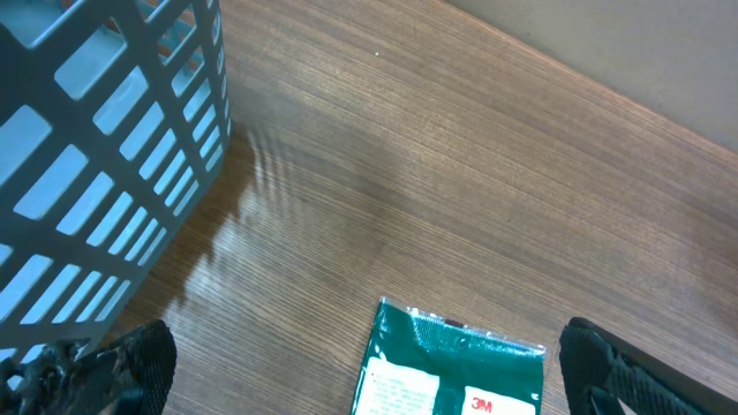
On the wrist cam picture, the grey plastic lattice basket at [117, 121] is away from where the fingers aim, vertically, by 39 mm up.
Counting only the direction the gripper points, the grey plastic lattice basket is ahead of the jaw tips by 73 mm.
